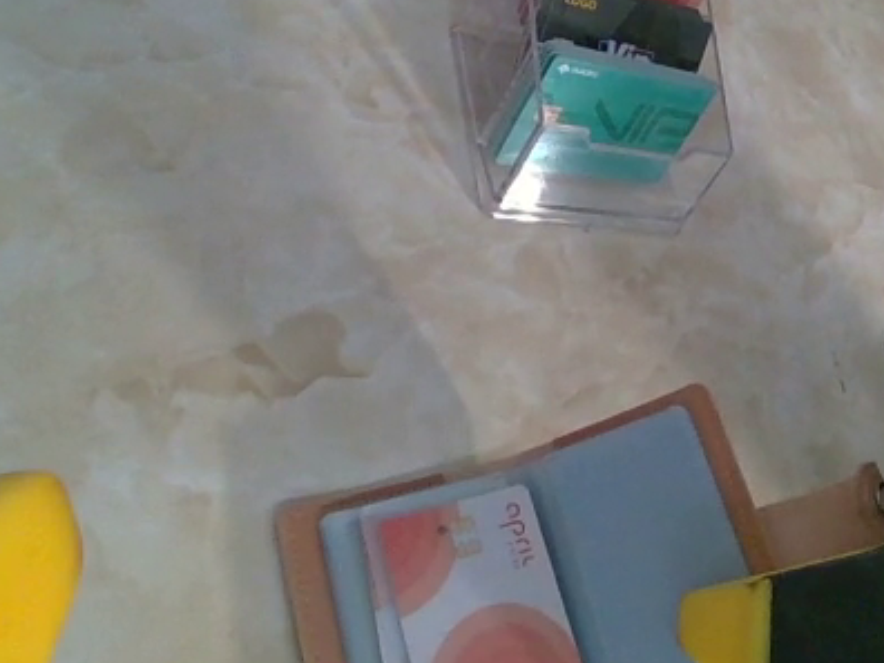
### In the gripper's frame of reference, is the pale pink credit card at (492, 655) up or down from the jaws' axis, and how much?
0.162 m down

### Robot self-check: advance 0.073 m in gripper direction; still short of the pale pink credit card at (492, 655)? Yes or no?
yes

